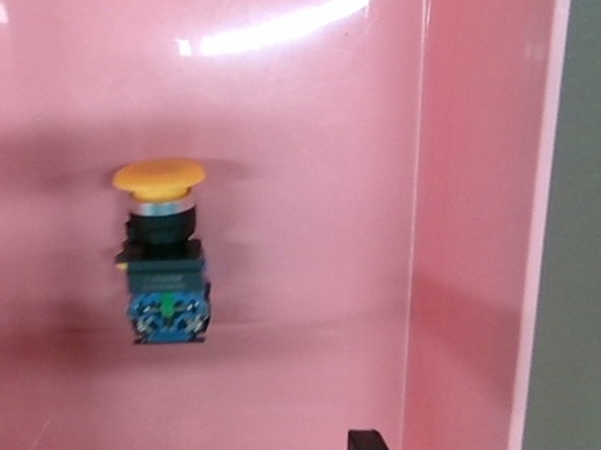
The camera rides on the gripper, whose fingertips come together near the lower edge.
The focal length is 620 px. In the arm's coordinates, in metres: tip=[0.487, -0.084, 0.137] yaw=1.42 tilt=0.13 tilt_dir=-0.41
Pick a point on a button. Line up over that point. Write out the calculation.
Button: pixel (162, 252)
Spot straight below the gripper: (191, 296)
Error right in the image ~ -0.012 m
Error up in the image ~ 0.019 m
Image right, in the arm's axes = (cos(yaw), sin(yaw)) = (cos(1.42), sin(1.42)) = (0.150, 0.989)
Image up, in the arm's axes = (-sin(yaw), cos(yaw)) = (-0.989, 0.150)
Move = error right * image right + error up * image up = -0.012 * (0.150, 0.989) + 0.019 * (-0.989, 0.150) = (-0.021, -0.009) m
New position = tip + move = (0.487, -0.084) + (-0.021, -0.009) = (0.466, -0.093) m
Distance to move = sqrt((-0.021)**2 + (-0.009)**2) = 0.023 m
Lined up to begin with (within 0.02 m)? 0.023 >= 0.02, so no
